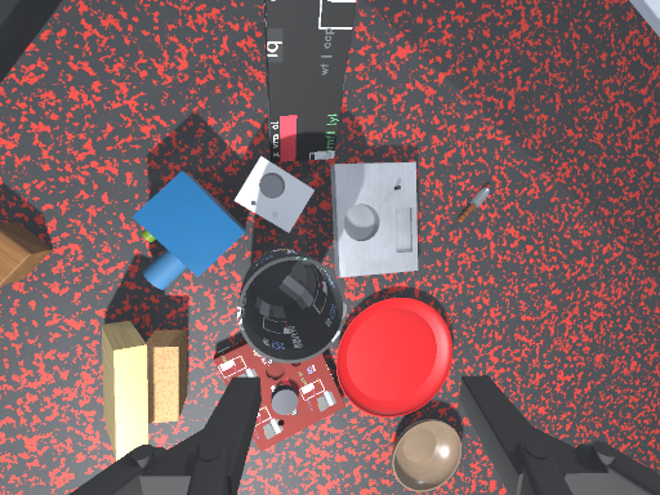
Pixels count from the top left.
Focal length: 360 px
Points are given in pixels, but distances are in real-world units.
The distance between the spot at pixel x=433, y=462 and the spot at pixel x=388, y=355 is 17.1cm.
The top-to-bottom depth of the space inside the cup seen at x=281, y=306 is 13.5cm.
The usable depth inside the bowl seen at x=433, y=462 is 2.3cm.
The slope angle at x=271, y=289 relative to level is 0 degrees.
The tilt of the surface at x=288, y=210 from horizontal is 0 degrees.
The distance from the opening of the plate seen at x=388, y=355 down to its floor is 1.1cm.
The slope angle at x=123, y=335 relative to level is 90 degrees.
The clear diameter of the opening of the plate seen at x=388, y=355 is 15.5cm.
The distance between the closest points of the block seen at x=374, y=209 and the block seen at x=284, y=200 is 2.9cm.
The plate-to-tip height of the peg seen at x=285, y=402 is 1.2cm.
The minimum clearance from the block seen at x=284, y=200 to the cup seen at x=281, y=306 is 1.6cm.
